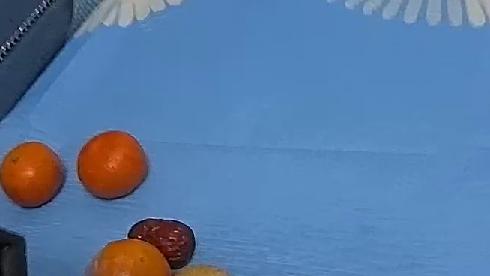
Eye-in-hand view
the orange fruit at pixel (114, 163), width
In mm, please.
38
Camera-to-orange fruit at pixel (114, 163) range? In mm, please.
291
